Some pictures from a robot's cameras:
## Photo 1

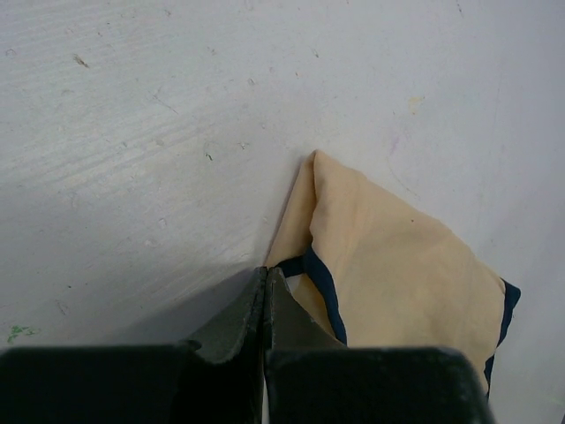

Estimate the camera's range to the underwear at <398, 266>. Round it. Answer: Roughly 19 cm.
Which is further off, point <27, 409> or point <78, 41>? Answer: Point <78, 41>.
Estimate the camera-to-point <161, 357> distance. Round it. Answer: Roughly 3 cm.
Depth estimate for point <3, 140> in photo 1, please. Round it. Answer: Roughly 10 cm.
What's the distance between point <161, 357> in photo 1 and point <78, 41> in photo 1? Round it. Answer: Roughly 12 cm.
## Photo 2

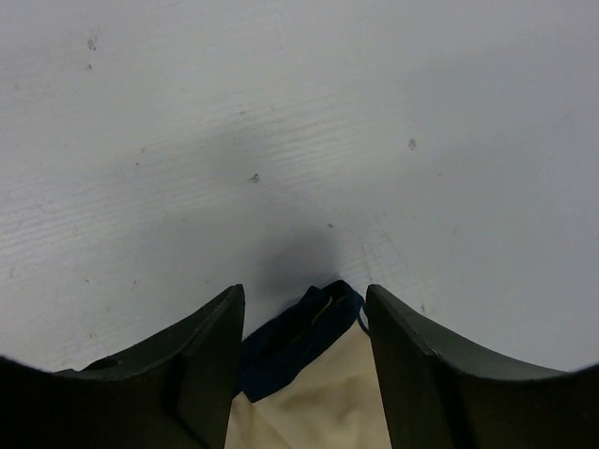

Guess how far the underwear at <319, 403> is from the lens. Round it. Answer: Roughly 18 cm.
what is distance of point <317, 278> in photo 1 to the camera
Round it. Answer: Roughly 16 cm.
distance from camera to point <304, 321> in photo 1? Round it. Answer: Roughly 9 cm.
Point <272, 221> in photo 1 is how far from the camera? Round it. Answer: Roughly 16 cm.
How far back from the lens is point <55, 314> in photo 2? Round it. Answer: Roughly 16 cm.
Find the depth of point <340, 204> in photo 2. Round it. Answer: Roughly 18 cm.
